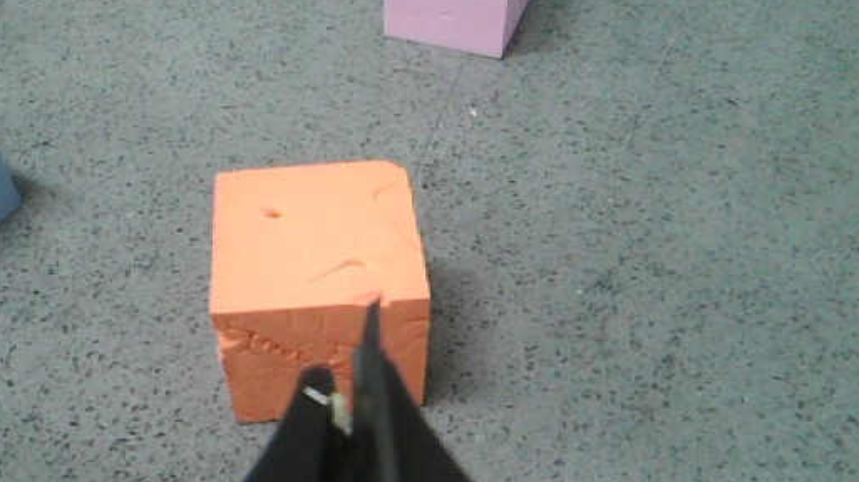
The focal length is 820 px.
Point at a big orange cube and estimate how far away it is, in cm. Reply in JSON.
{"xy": [315, 241], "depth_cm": 24.8}
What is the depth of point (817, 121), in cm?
37.0
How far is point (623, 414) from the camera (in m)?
0.270
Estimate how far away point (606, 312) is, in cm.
30.0
